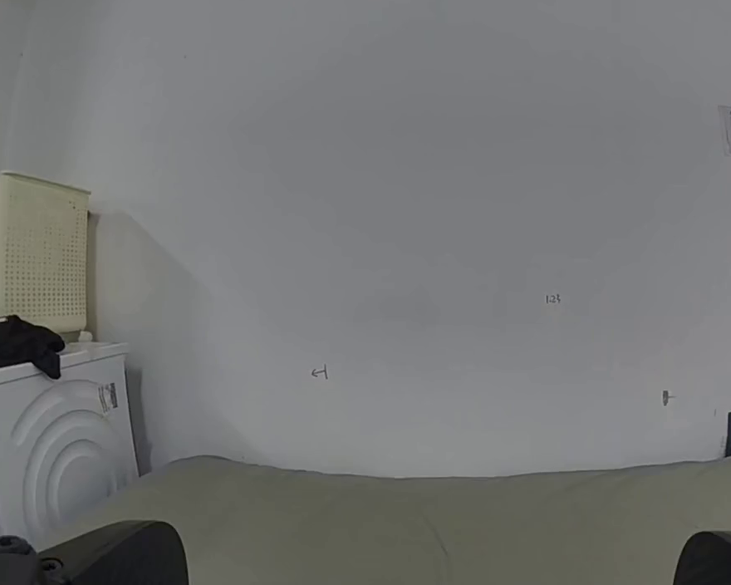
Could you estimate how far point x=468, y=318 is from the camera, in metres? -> 1.22 metres
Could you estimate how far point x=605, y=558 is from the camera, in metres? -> 0.66 metres
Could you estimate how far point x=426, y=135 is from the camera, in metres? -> 1.25 metres
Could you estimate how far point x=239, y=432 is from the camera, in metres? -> 1.35 metres
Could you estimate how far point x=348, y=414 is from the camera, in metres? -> 1.28 metres
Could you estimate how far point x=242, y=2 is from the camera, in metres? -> 1.38 metres
